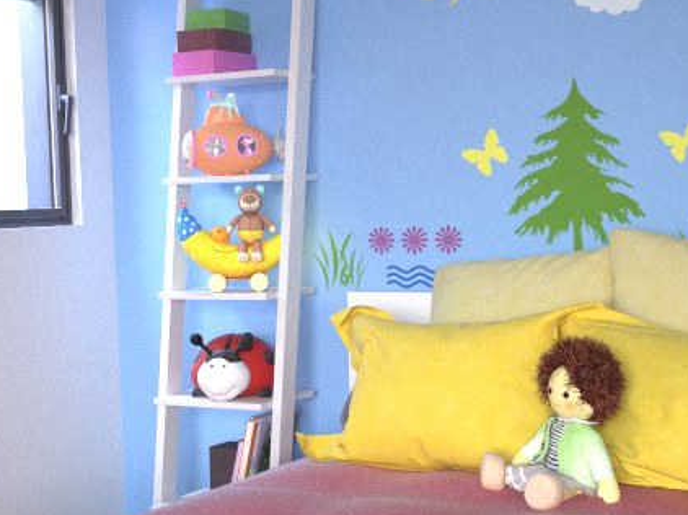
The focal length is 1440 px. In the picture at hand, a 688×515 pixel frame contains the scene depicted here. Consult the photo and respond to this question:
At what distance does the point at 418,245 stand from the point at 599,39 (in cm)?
69

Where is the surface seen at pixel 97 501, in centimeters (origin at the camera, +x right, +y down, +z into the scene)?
(-73, 72, 421)

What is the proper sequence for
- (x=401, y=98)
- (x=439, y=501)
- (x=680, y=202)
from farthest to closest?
(x=401, y=98), (x=680, y=202), (x=439, y=501)

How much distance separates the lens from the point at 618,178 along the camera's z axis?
3596mm

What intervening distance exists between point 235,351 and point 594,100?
1097 mm

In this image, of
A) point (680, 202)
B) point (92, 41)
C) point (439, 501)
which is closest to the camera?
point (439, 501)

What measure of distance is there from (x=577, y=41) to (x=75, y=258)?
60.1 inches

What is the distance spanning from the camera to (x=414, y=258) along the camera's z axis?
3.85m

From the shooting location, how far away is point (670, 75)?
11.6 ft

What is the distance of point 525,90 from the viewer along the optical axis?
369 centimetres

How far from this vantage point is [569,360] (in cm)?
279

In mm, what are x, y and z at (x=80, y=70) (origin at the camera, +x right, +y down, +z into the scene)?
(-760, -537, 4167)

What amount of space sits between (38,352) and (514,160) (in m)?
1.40

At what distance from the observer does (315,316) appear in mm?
4000

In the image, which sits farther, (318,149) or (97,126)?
(97,126)

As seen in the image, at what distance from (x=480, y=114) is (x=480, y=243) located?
12.9 inches

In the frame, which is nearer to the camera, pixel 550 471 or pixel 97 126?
pixel 550 471

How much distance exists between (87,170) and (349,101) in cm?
82

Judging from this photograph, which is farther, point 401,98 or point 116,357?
point 116,357

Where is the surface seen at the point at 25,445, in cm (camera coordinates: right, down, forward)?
(-88, 52, 392)

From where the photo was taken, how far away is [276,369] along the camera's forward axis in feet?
12.3

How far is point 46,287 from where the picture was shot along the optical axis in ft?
13.2

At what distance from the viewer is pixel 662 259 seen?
325cm
